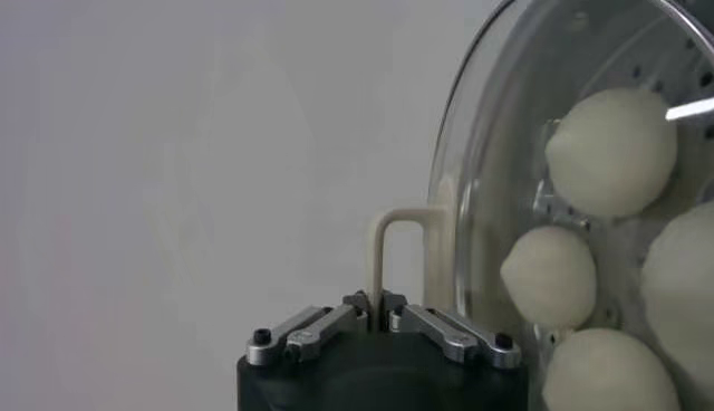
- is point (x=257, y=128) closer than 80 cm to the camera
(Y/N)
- Y
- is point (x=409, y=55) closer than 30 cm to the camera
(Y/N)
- N
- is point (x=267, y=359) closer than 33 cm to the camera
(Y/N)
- Y
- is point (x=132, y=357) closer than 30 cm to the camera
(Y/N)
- N
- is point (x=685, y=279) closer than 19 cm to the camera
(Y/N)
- Y
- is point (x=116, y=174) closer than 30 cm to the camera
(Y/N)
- N
